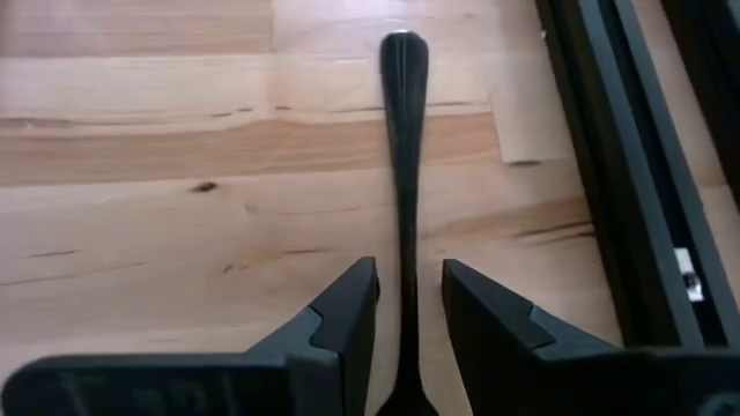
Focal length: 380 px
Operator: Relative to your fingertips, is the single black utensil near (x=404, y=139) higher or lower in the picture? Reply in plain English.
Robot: The single black utensil near (x=404, y=139) is higher in the picture.
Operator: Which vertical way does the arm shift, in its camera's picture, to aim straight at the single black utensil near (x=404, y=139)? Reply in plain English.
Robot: Up, as the camera sees it.
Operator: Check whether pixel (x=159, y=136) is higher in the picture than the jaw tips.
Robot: Yes.
